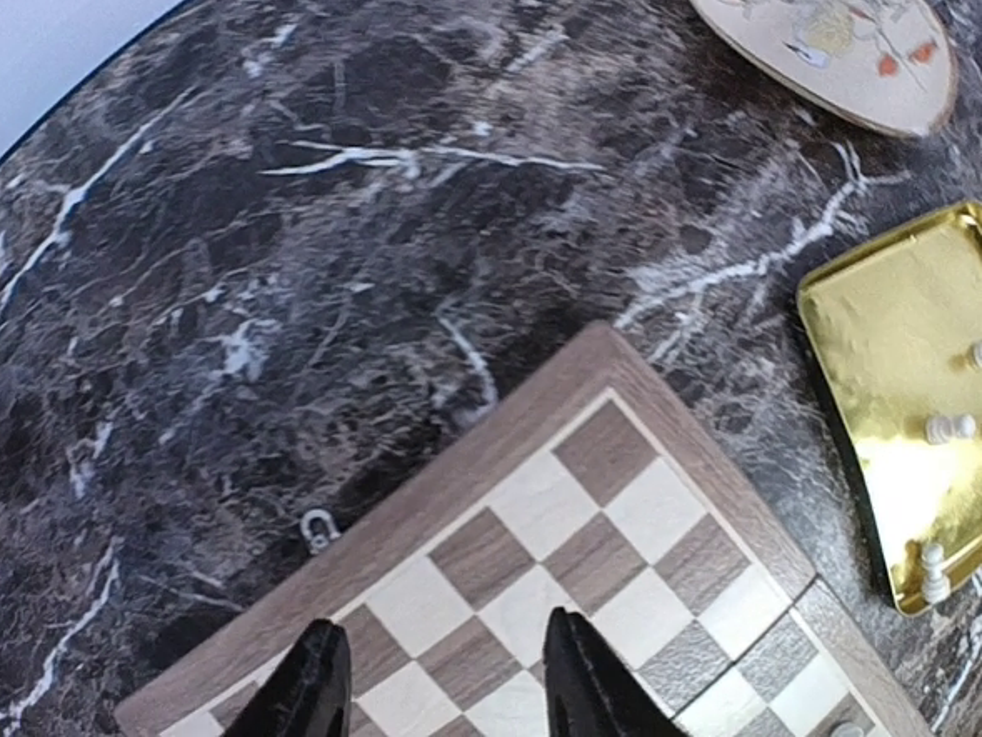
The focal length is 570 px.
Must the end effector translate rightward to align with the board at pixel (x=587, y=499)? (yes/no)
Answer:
yes
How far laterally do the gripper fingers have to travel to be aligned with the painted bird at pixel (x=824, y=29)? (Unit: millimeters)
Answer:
right 233 mm
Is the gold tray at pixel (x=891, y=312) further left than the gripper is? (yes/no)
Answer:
no
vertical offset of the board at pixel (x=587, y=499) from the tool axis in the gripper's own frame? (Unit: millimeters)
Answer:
down 50 mm
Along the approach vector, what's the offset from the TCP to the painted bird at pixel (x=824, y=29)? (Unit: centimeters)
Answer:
24.9 cm
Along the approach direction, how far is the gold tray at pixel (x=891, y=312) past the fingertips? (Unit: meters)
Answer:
0.149 m
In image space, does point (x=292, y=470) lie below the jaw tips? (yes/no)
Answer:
no
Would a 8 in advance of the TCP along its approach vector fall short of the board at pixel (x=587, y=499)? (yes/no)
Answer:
no
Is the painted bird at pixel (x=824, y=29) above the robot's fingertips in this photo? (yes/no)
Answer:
yes
